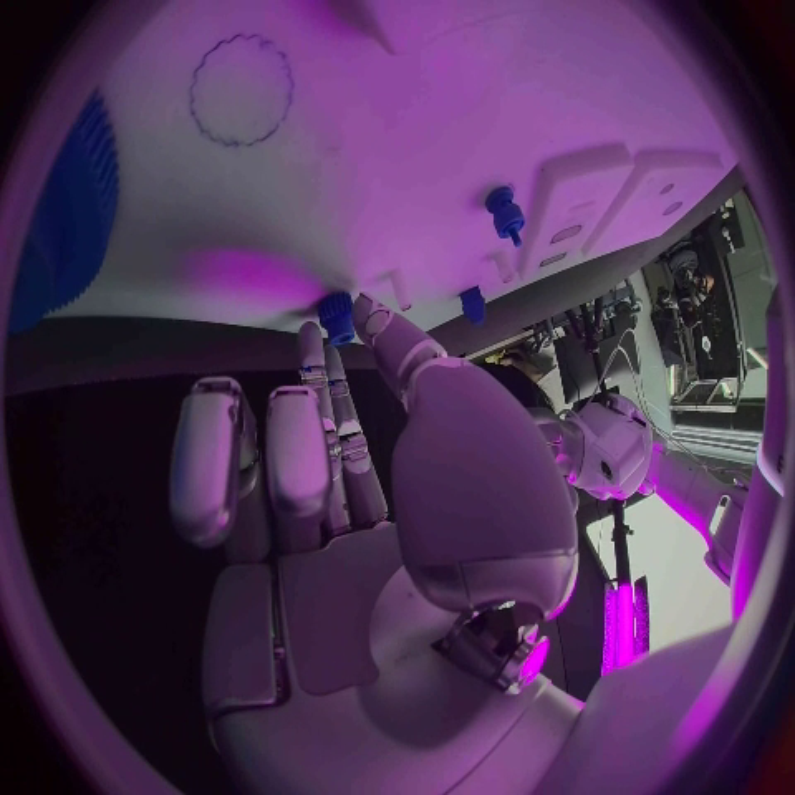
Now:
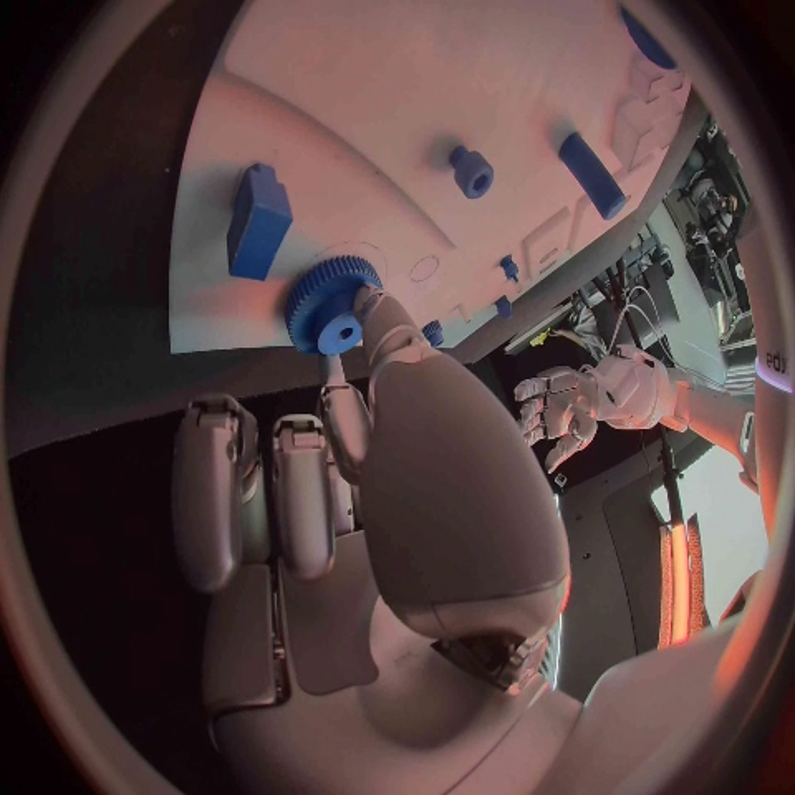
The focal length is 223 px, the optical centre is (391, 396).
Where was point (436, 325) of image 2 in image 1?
[345, 301]
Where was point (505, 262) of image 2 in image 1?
[503, 201]
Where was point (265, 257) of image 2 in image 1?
moved
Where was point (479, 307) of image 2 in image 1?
[435, 292]
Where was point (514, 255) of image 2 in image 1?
[518, 200]
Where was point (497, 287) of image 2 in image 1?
[472, 264]
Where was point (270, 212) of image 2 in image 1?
moved
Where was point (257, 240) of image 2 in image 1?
moved
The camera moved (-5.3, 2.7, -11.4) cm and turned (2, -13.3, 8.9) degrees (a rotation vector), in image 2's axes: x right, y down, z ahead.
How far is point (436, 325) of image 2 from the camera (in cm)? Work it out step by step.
Same point in image 1: (345, 301)
Lens distortion: too large to triangulate
Depth ≈ 23.8 cm
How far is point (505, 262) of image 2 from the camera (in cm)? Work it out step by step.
Same point in image 1: (503, 201)
Lens distortion: too large to triangulate
Depth ≈ 18.2 cm
